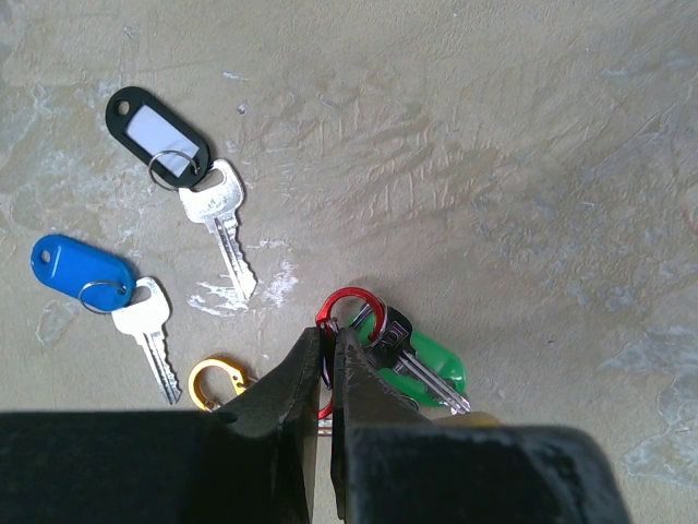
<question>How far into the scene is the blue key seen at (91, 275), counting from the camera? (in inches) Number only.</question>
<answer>6.7</answer>
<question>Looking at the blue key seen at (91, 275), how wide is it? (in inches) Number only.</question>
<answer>0.9</answer>
